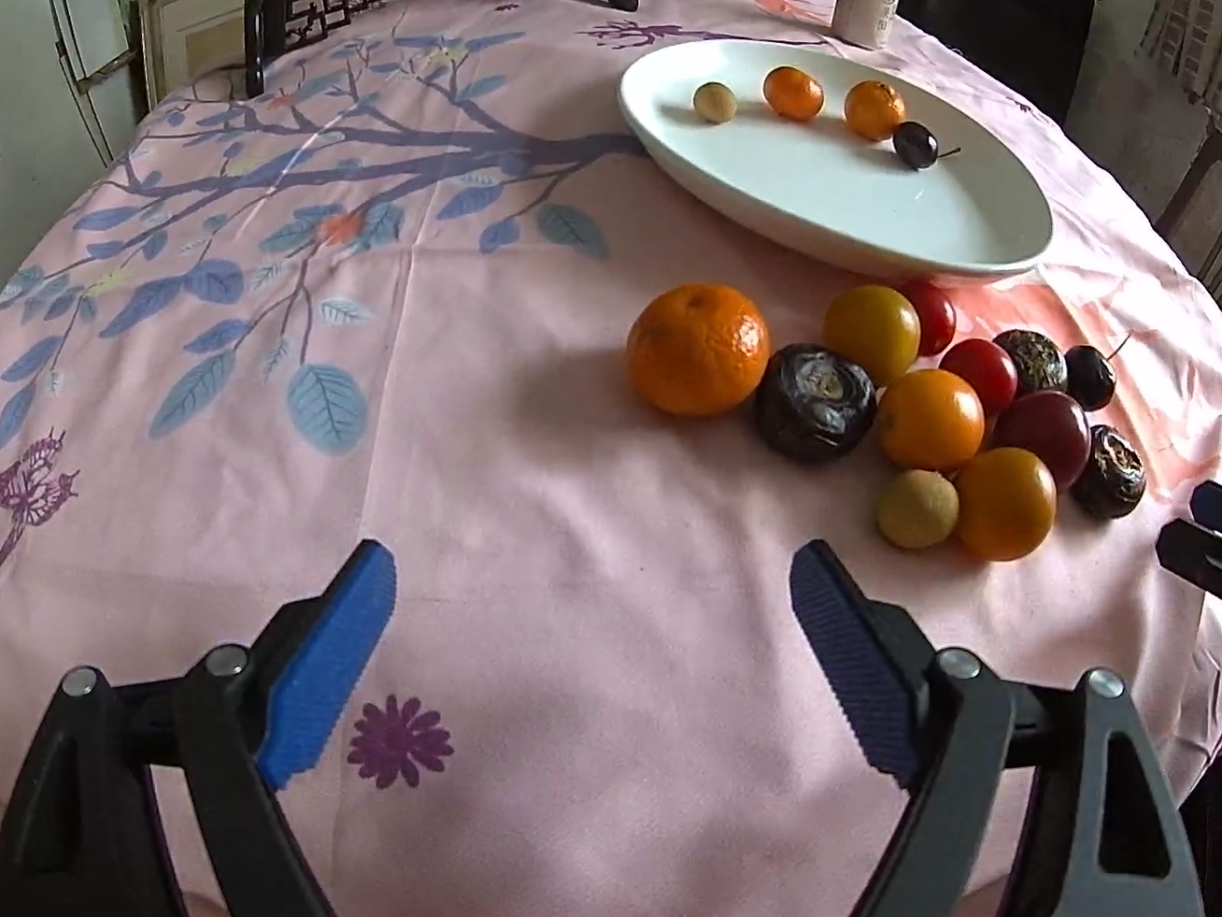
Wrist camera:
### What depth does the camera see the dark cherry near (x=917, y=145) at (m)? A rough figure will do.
0.28

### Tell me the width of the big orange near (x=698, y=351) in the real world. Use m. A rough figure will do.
0.04

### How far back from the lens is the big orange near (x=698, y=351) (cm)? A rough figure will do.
16

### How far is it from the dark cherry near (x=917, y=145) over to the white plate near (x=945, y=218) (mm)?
54

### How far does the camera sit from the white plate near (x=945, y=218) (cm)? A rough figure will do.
26

